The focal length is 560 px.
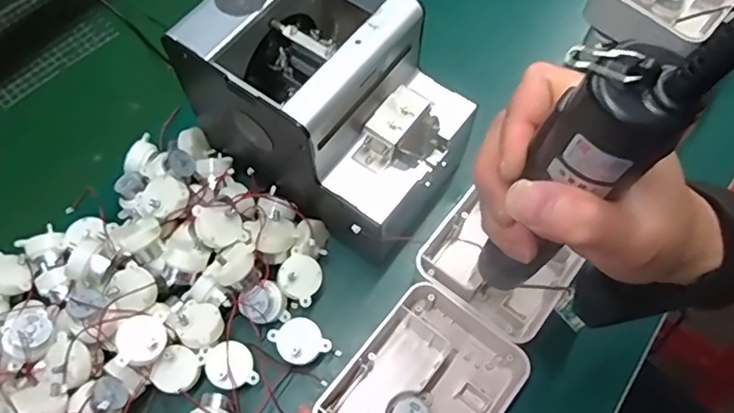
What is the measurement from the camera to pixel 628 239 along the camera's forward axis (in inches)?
8.58

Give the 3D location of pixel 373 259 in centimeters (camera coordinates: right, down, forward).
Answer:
(0.5, 4.3, 44.8)

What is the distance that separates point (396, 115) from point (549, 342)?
216mm

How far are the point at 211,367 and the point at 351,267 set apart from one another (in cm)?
13.0

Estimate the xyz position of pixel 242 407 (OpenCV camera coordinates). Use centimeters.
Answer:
(-8.9, 14.3, 39.5)

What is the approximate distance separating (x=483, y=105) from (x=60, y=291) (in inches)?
16.87

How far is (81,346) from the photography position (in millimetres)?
375

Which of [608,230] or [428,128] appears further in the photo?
[428,128]

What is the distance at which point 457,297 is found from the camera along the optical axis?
39.6 cm

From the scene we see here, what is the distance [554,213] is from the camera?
212 mm

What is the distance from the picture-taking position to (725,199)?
0.271 metres

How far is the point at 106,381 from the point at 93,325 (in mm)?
38

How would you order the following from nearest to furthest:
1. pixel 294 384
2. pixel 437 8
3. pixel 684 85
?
1. pixel 684 85
2. pixel 294 384
3. pixel 437 8

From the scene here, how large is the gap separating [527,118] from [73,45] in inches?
20.21

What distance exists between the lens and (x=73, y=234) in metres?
0.427

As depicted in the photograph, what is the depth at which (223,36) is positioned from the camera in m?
0.362

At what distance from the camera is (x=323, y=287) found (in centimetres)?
43.7

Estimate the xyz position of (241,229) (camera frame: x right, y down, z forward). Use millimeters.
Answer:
(-94, 17, 415)

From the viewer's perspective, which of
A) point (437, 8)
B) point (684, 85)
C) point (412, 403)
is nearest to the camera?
point (684, 85)

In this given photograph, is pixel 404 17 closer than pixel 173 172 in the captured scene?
Yes

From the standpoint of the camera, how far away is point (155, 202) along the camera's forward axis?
16.12 inches

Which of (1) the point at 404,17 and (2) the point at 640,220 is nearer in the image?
(2) the point at 640,220

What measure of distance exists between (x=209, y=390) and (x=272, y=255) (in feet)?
0.341
